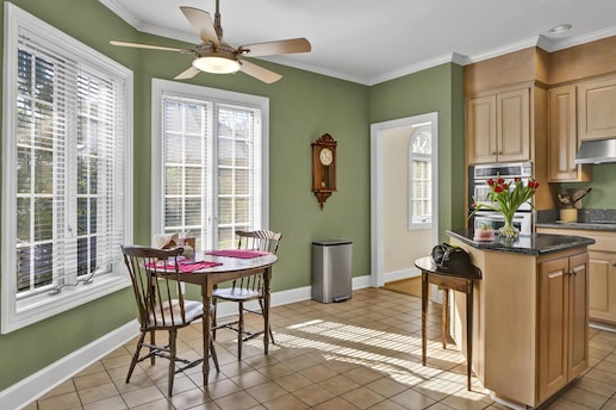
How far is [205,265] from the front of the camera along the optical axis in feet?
9.84

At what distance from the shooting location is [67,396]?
8.78 feet

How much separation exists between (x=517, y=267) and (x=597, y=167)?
2848 millimetres

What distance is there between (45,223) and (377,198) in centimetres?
413

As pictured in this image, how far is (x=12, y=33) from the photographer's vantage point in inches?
97.1

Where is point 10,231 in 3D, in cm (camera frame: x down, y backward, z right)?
(16, -246, -178)

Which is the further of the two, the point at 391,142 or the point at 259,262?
the point at 391,142

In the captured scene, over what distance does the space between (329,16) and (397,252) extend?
3.81 meters

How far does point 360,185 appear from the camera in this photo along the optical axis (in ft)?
19.1

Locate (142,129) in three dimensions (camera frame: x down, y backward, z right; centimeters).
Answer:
(-73, -394, -159)

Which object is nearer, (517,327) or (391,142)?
(517,327)

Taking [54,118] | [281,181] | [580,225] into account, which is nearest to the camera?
[54,118]

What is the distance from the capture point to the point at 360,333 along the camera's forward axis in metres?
3.94

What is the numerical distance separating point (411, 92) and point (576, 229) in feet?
8.18

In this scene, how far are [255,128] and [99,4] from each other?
1.95 metres

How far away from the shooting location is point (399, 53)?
4.78m

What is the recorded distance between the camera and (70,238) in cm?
308

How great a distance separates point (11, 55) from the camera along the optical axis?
2.46 m

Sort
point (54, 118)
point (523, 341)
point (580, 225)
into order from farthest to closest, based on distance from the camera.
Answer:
point (580, 225), point (54, 118), point (523, 341)

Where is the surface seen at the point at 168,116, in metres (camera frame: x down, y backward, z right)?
(-0.90, -4.15, -1.41)

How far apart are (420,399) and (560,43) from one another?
402 cm

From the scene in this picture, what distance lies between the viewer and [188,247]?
3113 mm

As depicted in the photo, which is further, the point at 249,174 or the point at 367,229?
the point at 367,229
